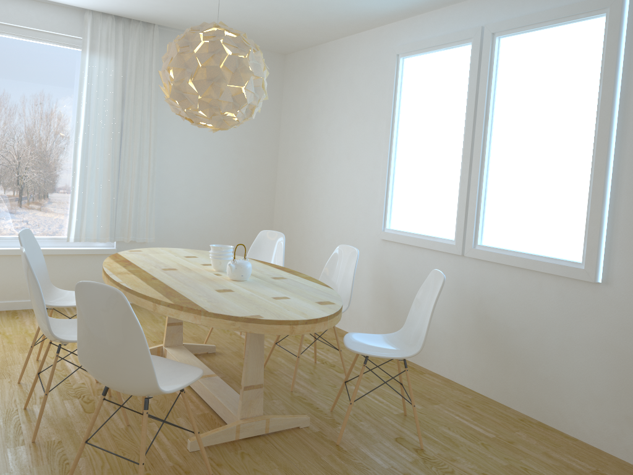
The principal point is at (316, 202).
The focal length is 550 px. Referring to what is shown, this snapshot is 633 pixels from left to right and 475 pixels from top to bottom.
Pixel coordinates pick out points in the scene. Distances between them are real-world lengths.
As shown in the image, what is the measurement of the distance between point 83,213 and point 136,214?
0.48 m

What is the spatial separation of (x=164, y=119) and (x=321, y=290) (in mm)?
3102

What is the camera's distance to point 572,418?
3.12 meters

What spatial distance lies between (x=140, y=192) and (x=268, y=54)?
2.04 metres

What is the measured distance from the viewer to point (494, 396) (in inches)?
141

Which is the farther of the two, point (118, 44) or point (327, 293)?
point (118, 44)

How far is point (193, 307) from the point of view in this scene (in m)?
2.48

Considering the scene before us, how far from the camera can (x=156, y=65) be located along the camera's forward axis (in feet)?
17.3

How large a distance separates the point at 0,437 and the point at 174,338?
1.36 meters

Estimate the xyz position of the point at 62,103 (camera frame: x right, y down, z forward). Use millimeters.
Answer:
(-2316, -906, 4993)

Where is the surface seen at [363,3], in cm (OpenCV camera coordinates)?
(35, -151, 415)

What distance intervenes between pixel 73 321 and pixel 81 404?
471 mm

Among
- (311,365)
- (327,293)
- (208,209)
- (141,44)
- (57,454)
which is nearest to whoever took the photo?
(57,454)

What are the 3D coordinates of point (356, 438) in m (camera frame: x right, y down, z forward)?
(0.21, 1.24, 2.89)

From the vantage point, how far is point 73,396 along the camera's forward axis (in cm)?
314

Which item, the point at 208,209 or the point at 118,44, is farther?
the point at 208,209

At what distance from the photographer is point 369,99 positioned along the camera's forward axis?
189 inches

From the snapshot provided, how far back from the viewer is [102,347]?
2.09 meters

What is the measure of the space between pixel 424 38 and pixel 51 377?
3411 mm

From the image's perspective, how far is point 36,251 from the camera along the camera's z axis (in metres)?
3.54

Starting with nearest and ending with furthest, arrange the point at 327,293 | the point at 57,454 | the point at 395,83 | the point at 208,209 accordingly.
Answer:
the point at 57,454 → the point at 327,293 → the point at 395,83 → the point at 208,209

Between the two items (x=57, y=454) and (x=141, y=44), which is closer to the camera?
(x=57, y=454)

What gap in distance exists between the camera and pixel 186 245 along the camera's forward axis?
18.5 ft
